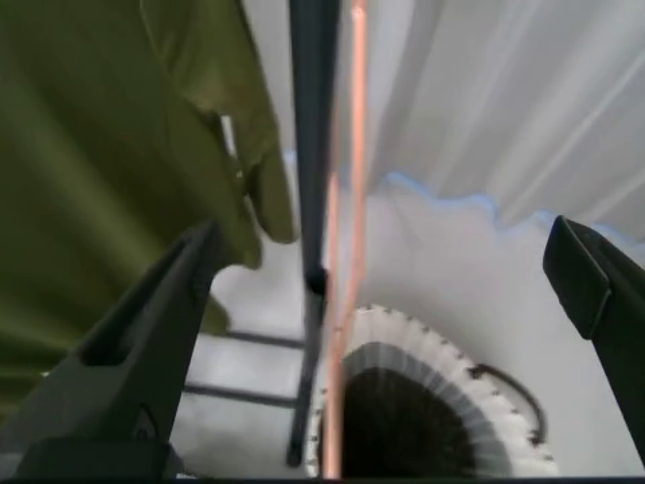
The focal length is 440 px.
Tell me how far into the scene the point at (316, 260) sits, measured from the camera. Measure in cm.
39 centimetres
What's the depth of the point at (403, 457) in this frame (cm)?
99 centimetres
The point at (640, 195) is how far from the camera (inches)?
42 inches
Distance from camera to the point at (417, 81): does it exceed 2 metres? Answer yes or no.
no
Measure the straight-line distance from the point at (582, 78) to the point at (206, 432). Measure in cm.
112 centimetres
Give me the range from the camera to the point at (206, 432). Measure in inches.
41 inches
